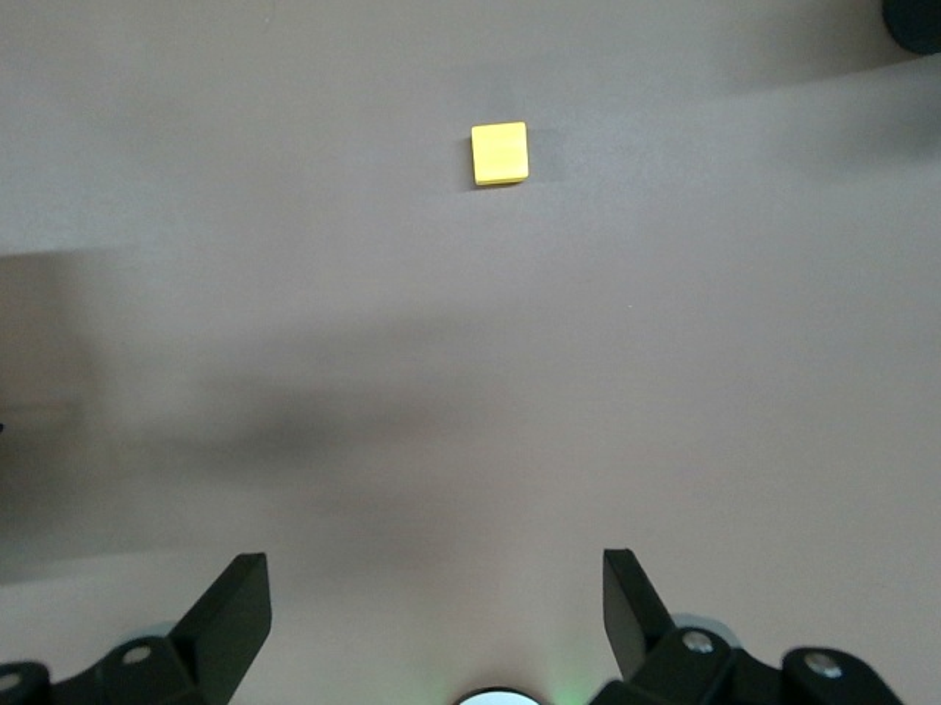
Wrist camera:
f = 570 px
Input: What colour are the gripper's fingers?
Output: Black.
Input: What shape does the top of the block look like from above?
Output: The top of the block looks roughly square.
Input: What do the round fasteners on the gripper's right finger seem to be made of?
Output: They seem to be made of metal.
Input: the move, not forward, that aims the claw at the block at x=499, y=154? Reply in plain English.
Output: The alignment correction needed for the block at x=499, y=154 in the gripper frame is 1.5 inches to the right and 7.8 inches up.
